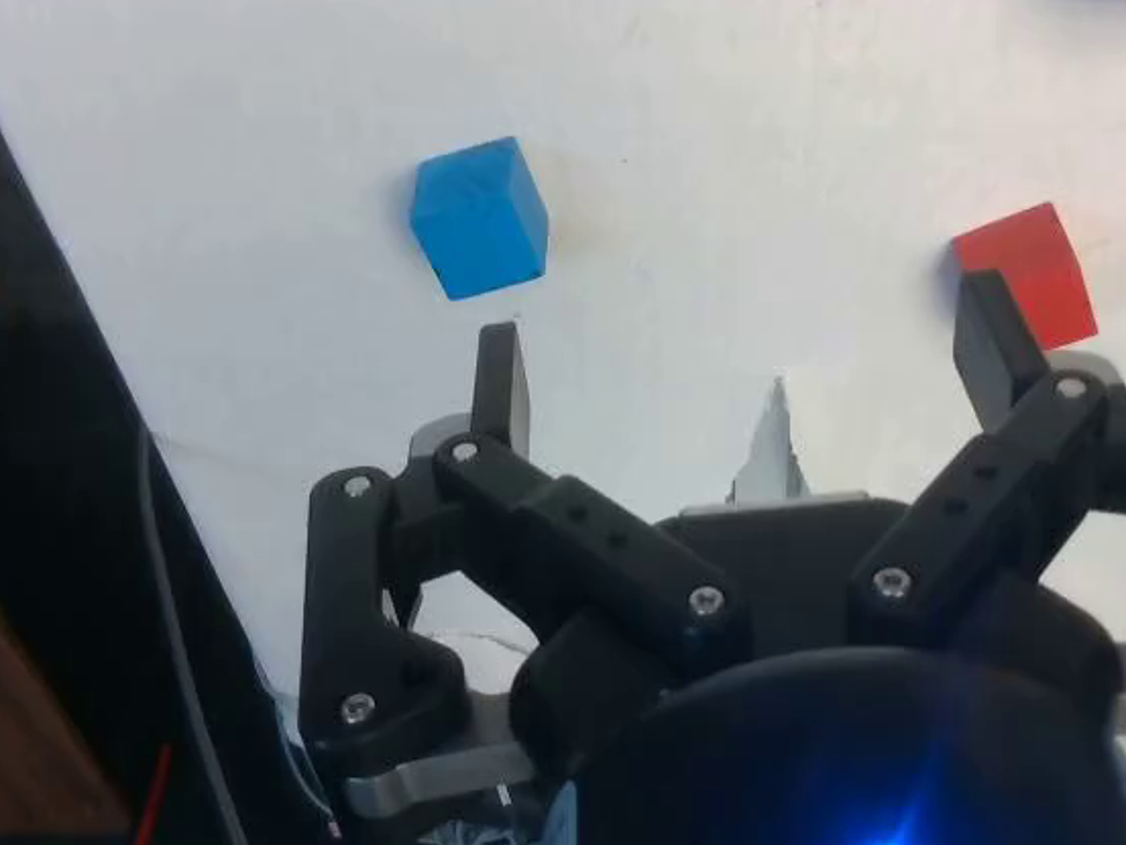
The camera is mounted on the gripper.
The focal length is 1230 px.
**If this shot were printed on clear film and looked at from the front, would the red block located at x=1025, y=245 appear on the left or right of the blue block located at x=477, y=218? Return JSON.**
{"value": "right"}

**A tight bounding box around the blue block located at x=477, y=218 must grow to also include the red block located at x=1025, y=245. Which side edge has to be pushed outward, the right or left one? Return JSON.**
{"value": "right"}

